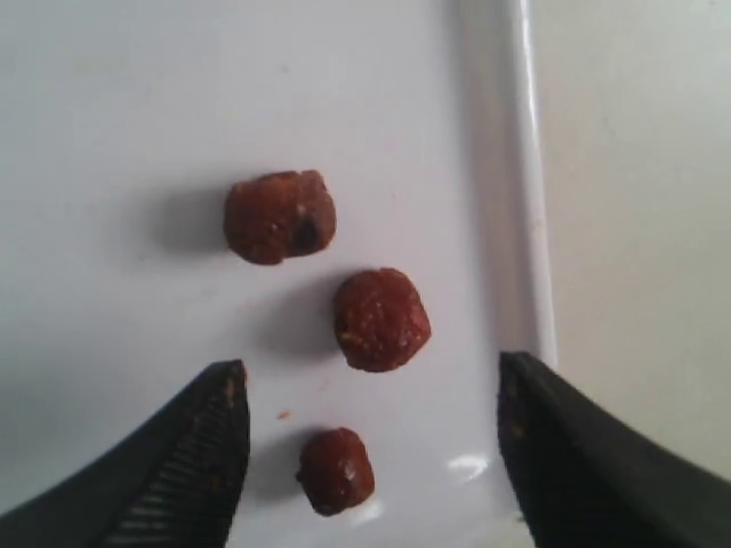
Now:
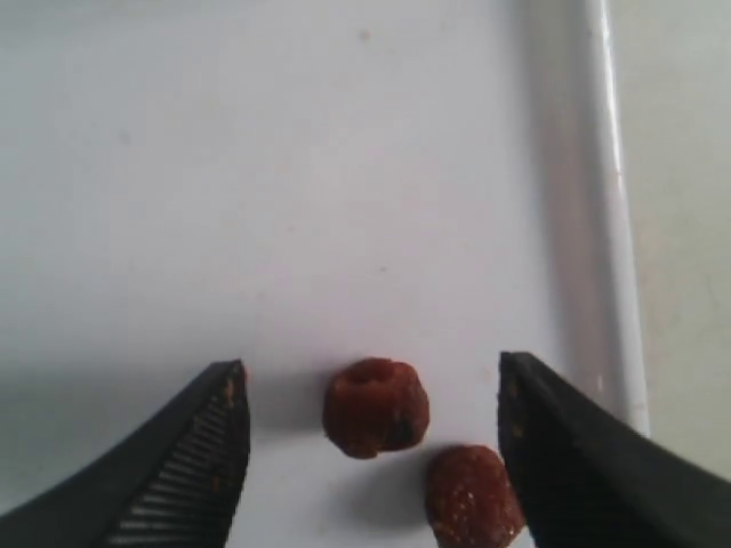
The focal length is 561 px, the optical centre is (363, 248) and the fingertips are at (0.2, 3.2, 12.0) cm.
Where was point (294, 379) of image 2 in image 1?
[197, 192]
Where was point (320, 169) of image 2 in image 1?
out of view
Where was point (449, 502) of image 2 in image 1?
[357, 314]
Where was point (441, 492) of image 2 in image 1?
[350, 306]
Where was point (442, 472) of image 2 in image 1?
[351, 288]
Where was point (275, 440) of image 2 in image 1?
[181, 263]
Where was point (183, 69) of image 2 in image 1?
out of view
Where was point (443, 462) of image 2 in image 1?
[352, 280]
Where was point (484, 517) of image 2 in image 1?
[392, 324]
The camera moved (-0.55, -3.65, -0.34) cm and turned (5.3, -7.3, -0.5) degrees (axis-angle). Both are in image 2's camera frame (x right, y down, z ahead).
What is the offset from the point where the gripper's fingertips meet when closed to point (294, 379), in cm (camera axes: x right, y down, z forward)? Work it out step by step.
In image 1: (197, 192)
Lens distortion: small
With the camera's turn undone = (197, 192) rotated by (-5.3, 7.3, 0.5) degrees = (273, 244)
Disparity in y = 244 - 379 = -135 px
Pixels from centre = 244 - 248 = -4 px
Depth = (focal length * move down - pixels from centre * move ahead) / disparity = (561 * (-3.65) - (-4) * (-0.34)) / (-135) = (-2047.65 - 1.36) / (-135) = -2049.01 / (-135) = 15.2 cm
Right of the camera = (x - centre x) * depth / focal length = (294 - 363) * 15.2 / 561 = -1.9 cm
Down from the camera = (y - centre y) * depth / focal length = (379 - 248) * 15.2 / 561 = 3.5 cm
From the fingertips = (right, down, depth) - fingertips = (-1.9, 3.5, 15.2) - (0.2, 3.2, 12.0) = (-2.1, 0.3, 3.2) cm
Between the fingers? no
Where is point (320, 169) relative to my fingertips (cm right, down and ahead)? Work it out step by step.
In image 1: out of view, so can't triangulate
Depth ~ 14.0 cm
Right of the camera = (x - centre x) * depth / focal length = (320 - 363) * 14.0 / 561 = -1.1 cm
Down from the camera = (y - centre y) * depth / focal length = (169 - 248) * 14.0 / 561 = -2.0 cm
From the fingertips = (right, down, depth) - fingertips = (-1.1, -2.0, 14.0) - (0.2, 3.2, 12.0) = (-1.3, -5.2, 2.0) cm
Between the fingers? no
